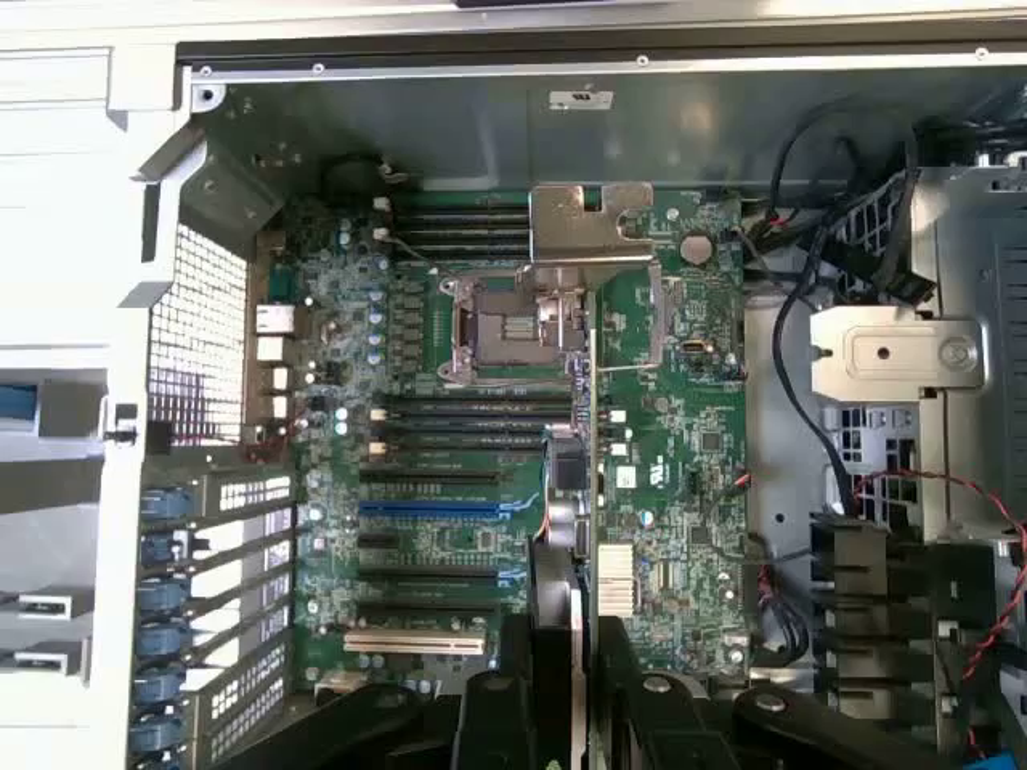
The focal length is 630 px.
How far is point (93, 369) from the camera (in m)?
0.447
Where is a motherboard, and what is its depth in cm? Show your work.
Position in the image: (437, 429)
Edge pixels: (289, 445), (743, 438)
Size in pixels = √((743 − 289)² + (445 − 438)²) = 454 px
Real size ≈ 28.8 cm
Distance from the camera = focal length × real size ÷ size in pixels = 630 × 28.8 ÷ 454 = 40.0 cm
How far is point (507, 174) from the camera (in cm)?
39.5
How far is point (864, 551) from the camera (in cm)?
30.7
